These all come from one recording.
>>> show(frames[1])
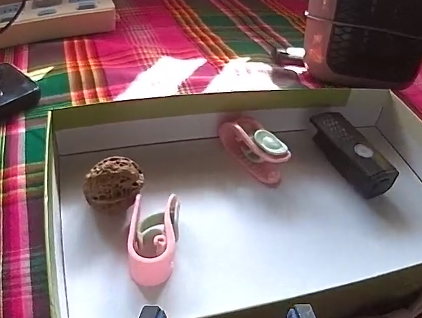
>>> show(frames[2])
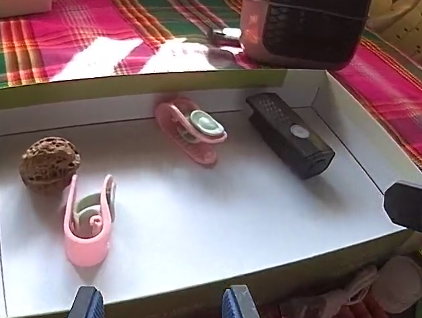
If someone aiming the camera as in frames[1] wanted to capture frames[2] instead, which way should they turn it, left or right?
right
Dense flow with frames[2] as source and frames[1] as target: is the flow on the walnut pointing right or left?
right
